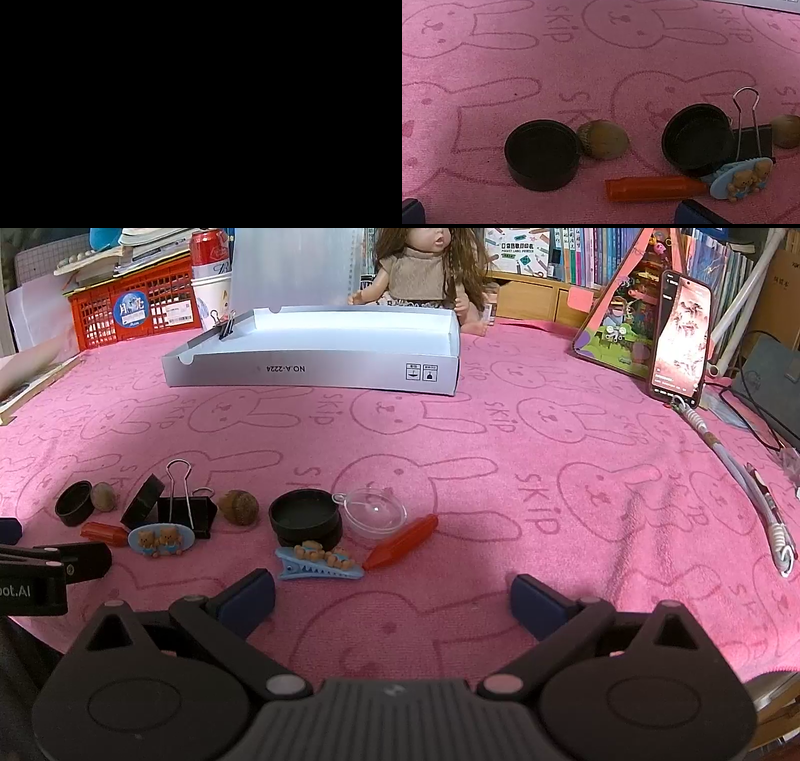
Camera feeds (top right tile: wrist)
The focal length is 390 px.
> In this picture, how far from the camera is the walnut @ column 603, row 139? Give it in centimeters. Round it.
It's about 17 centimeters away.
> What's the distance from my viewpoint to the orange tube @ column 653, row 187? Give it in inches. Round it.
It's roughly 6 inches from the lens.
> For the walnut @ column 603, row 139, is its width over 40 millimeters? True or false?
False.
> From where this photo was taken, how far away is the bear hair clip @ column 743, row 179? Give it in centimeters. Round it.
About 16 centimeters from the camera.
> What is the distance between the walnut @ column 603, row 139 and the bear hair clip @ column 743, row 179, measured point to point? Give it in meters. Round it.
Close to 0.07 meters.
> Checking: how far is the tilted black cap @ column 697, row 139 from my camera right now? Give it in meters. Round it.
Estimated at 0.17 meters.
